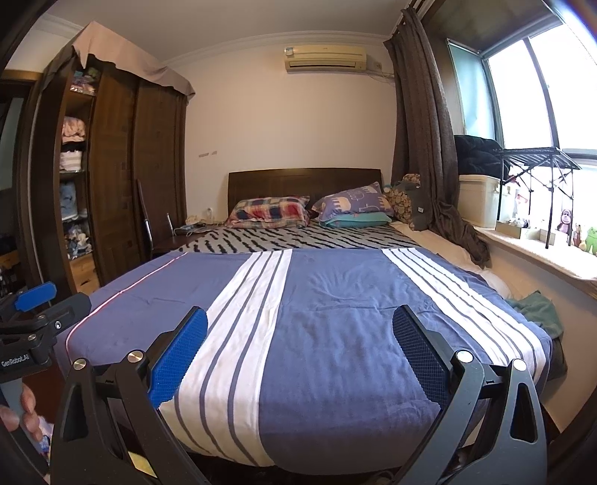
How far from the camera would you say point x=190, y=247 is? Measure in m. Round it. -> 1.29 m.
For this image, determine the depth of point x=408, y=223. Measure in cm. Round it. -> 169 cm.
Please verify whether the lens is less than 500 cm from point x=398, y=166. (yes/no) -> Yes.
